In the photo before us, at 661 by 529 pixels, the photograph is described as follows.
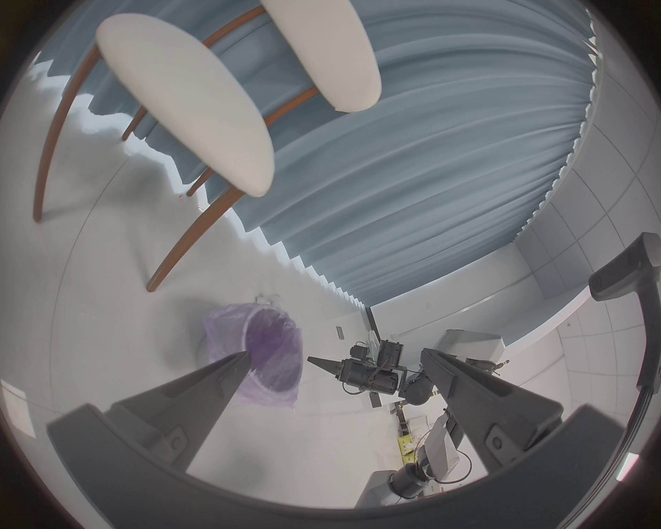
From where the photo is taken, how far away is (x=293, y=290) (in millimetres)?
1089

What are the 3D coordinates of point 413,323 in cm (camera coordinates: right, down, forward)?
(127.9, 92.0, 256.6)

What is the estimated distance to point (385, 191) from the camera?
3.095ft

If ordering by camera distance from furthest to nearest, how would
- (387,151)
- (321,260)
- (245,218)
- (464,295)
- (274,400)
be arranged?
(464,295) > (321,260) > (245,218) > (387,151) > (274,400)

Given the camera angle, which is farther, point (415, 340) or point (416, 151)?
point (415, 340)

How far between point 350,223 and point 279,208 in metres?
0.428

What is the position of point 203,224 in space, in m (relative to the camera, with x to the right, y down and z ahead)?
(-0.222, -0.070, 0.272)

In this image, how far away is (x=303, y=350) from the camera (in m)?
0.918

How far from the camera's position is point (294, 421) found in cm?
59.6

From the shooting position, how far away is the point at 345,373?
1.113 ft

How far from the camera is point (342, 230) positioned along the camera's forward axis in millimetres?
1038

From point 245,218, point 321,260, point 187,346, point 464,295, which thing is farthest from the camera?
point 464,295

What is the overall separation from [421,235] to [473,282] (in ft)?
6.104

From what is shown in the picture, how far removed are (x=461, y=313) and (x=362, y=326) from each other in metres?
1.543

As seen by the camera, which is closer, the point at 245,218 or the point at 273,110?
the point at 273,110

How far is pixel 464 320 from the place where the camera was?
224.6cm

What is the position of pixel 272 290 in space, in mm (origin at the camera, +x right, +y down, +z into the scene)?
(-296, 131, 896)

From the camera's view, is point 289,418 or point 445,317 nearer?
point 289,418

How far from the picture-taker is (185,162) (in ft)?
1.624

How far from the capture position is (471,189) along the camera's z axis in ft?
3.242

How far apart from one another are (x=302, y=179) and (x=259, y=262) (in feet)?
1.511

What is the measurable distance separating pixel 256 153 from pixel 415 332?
293.1cm

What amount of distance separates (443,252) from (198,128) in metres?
2.134
